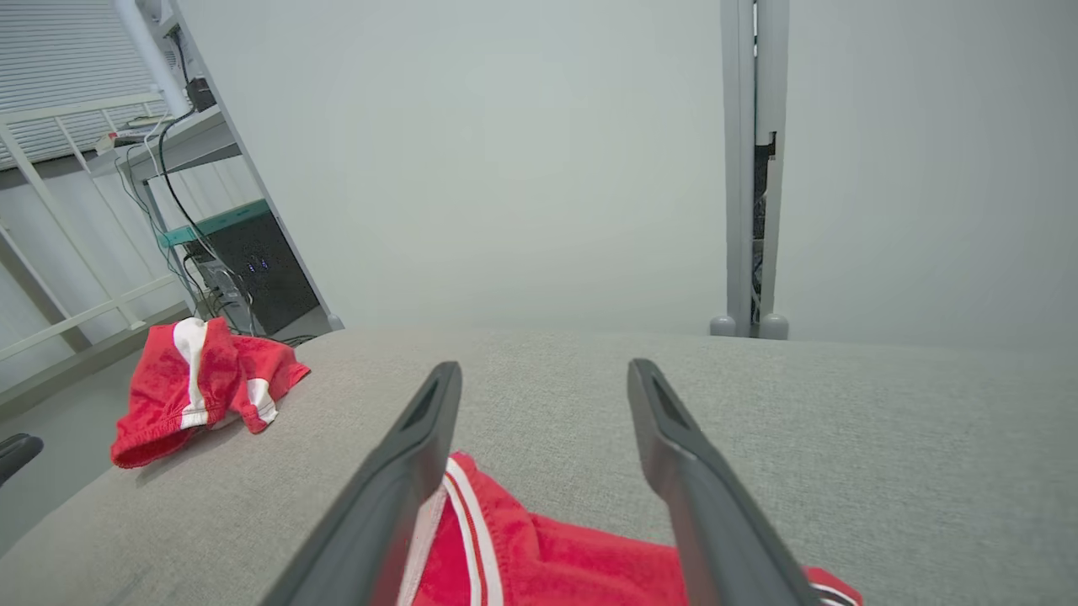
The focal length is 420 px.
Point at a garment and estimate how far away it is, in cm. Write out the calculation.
Position in the image: (215, 377)
Edges: (183, 320), (214, 426)
Size in pixels = √((214 - 183)² + (426 - 320)²) = 110 px
Physical size ≈ 11.1 cm
Depth = focal length · physical size / size in pixels = 420 · 11.1 / 110 = 42.4 cm
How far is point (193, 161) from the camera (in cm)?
102.9
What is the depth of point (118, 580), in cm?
29.7
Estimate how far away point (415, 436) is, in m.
0.082
